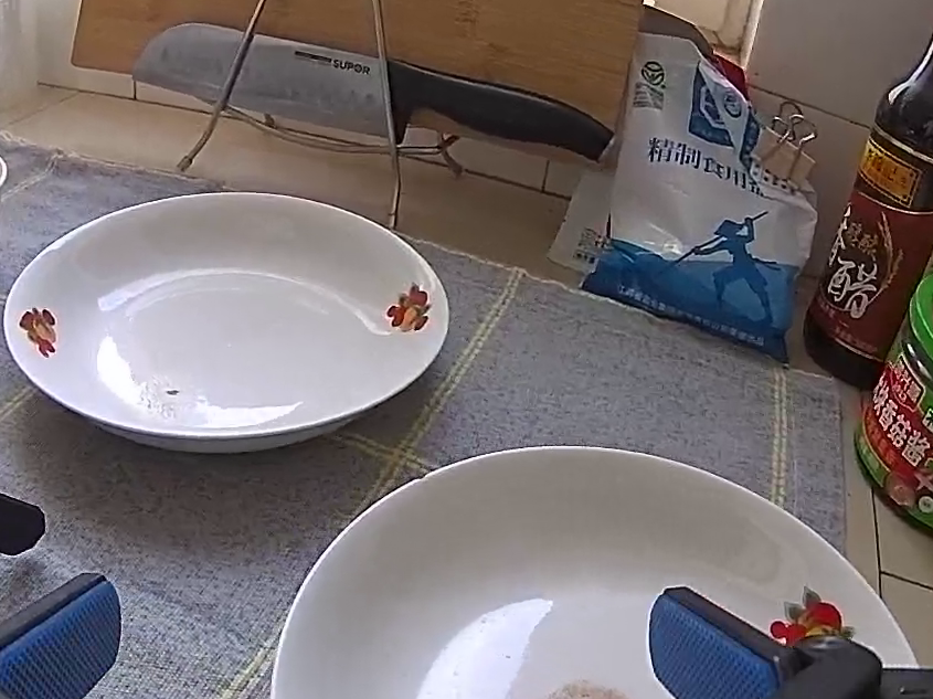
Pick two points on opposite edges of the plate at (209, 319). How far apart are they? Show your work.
Actual size ≈ 17.5 cm
Edges: (6, 321), (447, 321)
Apparent size = 447 - 6 = 441 px
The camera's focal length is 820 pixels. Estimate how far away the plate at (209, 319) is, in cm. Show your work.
Depth = focal length · actual size / apparent size = 820 · 17.5 / 441 = 32.5 cm
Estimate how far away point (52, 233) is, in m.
0.409
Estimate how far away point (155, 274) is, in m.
0.369
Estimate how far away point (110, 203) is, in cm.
44.1
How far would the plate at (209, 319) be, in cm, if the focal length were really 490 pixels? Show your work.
Depth = focal length · actual size / apparent size = 490 · 17.5 / 441 = 19.4 cm
